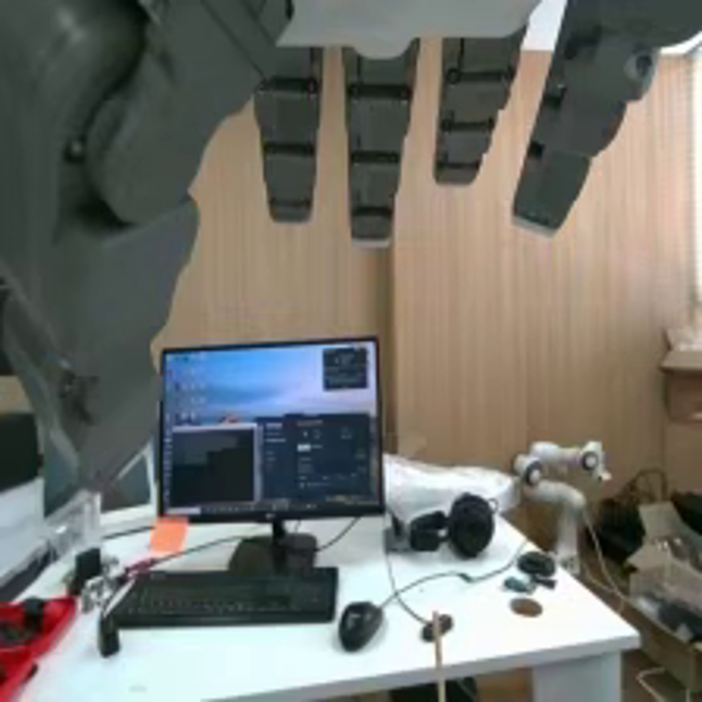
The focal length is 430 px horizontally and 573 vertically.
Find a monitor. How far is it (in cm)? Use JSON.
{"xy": [261, 434], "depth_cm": 102.7}
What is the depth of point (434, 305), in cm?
259.2
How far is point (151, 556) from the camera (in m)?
1.06
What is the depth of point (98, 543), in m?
1.02
